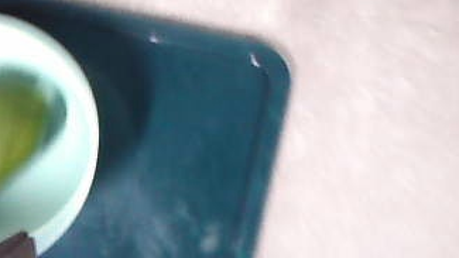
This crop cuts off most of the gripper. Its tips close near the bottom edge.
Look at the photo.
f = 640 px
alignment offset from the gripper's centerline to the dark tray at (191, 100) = 3.8 cm left and 6.0 cm down
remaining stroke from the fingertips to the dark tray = 23.2 cm
